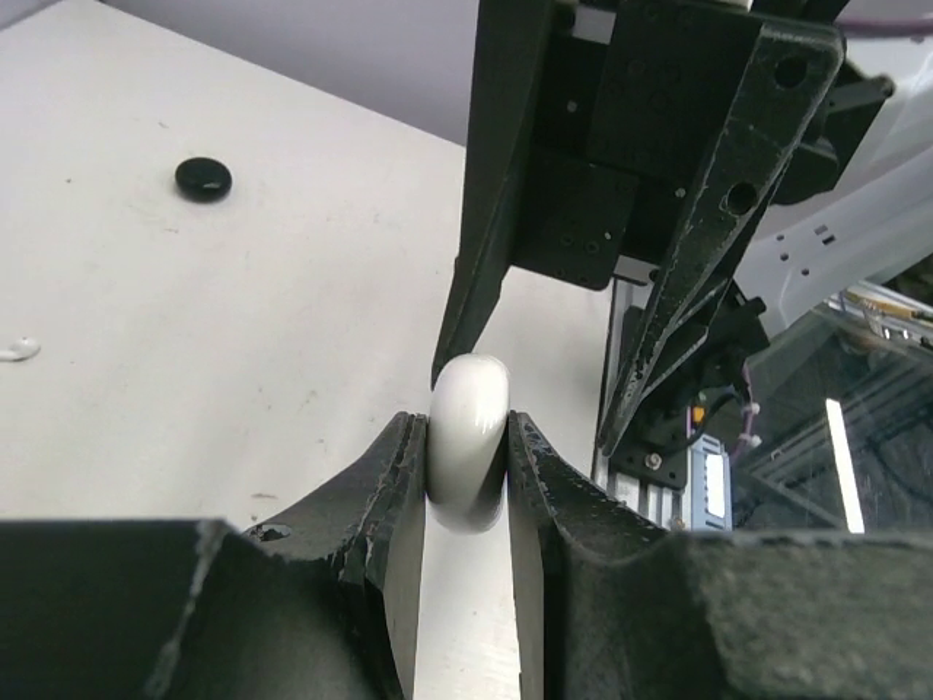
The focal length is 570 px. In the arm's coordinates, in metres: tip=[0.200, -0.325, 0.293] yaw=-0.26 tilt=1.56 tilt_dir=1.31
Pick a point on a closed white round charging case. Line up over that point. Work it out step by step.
Closed white round charging case: pixel (470, 438)
Spot straight below the gripper: (467, 424)
Error right in the image: about -0.002 m
Error up in the image: about -0.009 m
Image right, in the arm's axes = (cos(yaw), sin(yaw)) = (cos(-0.26), sin(-0.26)) = (0.966, -0.257)
Image up, in the arm's axes = (-sin(yaw), cos(yaw)) = (0.257, 0.966)
Move = error right * image right + error up * image up = -0.002 * (0.966, -0.257) + (-0.009) * (0.257, 0.966) = (-0.004, -0.008) m
New position = tip + move = (0.200, -0.325) + (-0.004, -0.008) = (0.196, -0.333) m
Length of the move = sqrt((-0.004)^2 + (-0.008)^2) = 0.009 m
Lined up before moving (within 0.02 m)? 0.009 < 0.02, so yes
